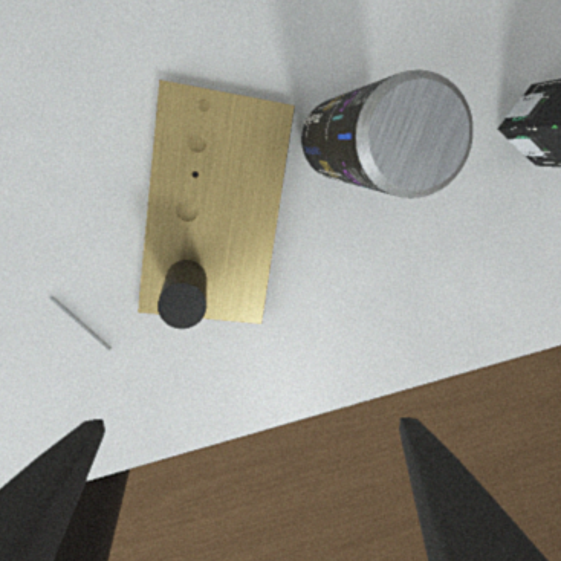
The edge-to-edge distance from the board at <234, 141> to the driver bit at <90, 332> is 3 centimeters.
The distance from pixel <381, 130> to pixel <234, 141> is 13 centimeters.
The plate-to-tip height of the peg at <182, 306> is 6 centimeters.
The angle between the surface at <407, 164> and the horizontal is 0 deg.
